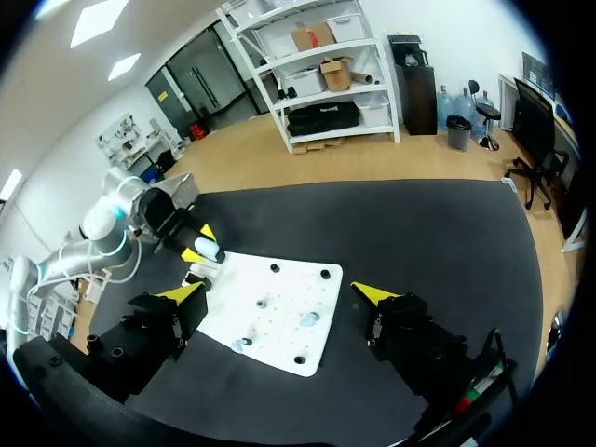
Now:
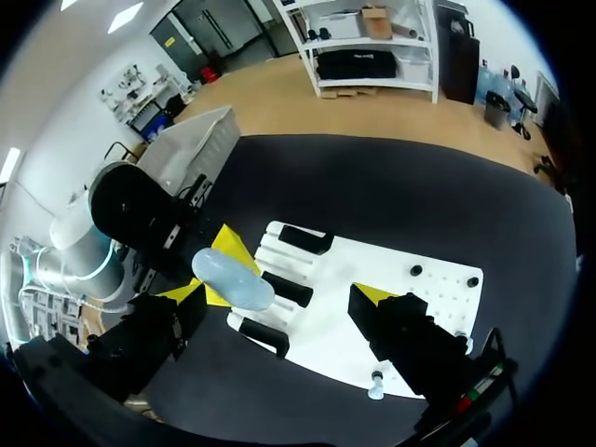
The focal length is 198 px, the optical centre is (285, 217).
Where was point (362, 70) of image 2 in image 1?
[328, 123]
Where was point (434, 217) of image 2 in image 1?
[302, 234]
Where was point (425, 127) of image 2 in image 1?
[386, 167]
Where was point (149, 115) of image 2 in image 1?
[142, 167]
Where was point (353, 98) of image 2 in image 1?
[321, 151]
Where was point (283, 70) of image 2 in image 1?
[261, 128]
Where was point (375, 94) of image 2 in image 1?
[341, 144]
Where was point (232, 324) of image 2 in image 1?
hidden
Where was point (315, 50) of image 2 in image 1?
[286, 109]
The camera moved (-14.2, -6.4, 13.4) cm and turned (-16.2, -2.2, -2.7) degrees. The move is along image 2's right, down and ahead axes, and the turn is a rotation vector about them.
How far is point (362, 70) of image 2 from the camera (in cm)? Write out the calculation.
Match in image 1: (328, 123)
Lens distortion: too large to triangulate
Depth by eye ≈ 126.9 cm
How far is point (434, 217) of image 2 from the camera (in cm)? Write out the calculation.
Match in image 1: (302, 234)
Lens distortion: too large to triangulate
Depth by eye ≈ 19.4 cm
